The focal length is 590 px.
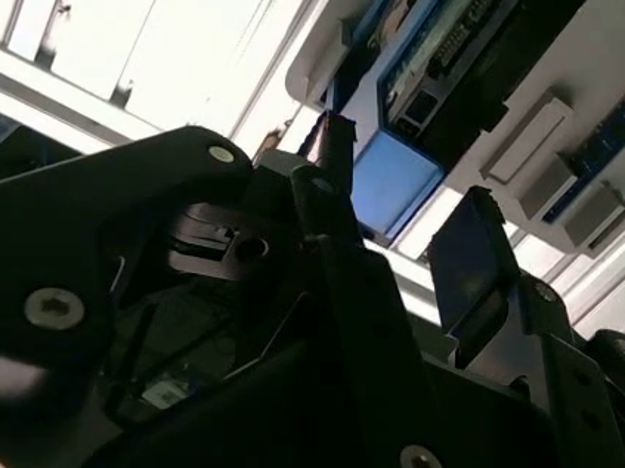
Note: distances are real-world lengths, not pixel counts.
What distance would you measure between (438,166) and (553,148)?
0.606ft

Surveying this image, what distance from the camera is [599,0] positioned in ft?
0.865

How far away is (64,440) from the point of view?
2.64 inches

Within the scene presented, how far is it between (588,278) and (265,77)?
24.1 cm

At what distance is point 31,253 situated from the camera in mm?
75

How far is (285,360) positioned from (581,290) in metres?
0.343

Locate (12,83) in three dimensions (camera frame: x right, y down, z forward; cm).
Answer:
(-15.5, -7.9, 31.3)

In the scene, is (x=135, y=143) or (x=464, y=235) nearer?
(x=135, y=143)

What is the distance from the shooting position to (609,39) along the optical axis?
0.898 feet

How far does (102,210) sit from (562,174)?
0.270 m

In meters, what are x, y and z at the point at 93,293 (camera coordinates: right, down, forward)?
(-0.026, 0.007, 0.073)

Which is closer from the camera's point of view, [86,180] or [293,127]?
[86,180]

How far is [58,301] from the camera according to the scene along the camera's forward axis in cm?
7.1

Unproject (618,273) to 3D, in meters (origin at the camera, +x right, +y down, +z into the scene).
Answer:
(0.200, 0.026, 0.366)

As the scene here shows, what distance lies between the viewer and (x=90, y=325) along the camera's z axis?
70 millimetres

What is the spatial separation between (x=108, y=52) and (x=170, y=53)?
0.031 m

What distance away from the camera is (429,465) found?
67mm

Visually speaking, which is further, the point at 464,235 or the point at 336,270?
the point at 464,235

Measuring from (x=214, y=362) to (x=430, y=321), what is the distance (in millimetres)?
1284

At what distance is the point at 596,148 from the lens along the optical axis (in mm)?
295

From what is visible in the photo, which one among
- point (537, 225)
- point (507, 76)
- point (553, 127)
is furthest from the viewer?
point (537, 225)

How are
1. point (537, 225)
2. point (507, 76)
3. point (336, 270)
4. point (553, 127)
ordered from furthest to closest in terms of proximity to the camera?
1. point (537, 225)
2. point (553, 127)
3. point (507, 76)
4. point (336, 270)

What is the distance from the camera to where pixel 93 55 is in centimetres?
30.3
